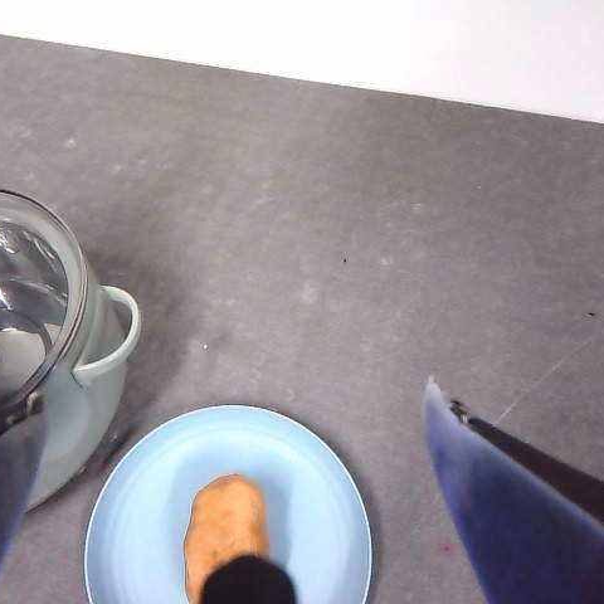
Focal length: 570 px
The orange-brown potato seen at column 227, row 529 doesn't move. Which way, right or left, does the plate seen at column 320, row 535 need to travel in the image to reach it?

Left

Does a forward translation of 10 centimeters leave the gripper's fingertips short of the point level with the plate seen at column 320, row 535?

Yes

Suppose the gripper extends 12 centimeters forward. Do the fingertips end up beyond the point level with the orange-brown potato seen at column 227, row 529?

No

